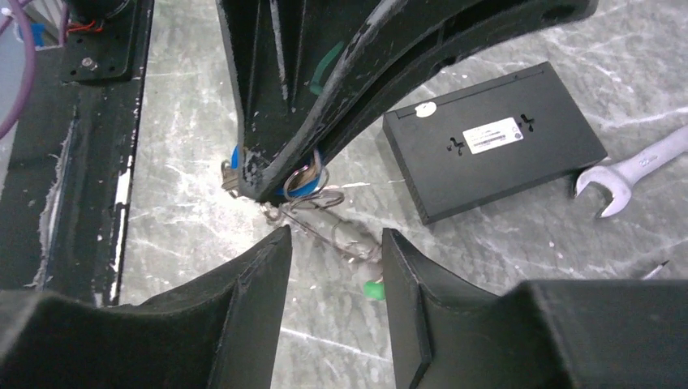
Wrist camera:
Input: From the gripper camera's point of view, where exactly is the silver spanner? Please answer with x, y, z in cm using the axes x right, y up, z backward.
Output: (24.1, 1.8, -29.7)
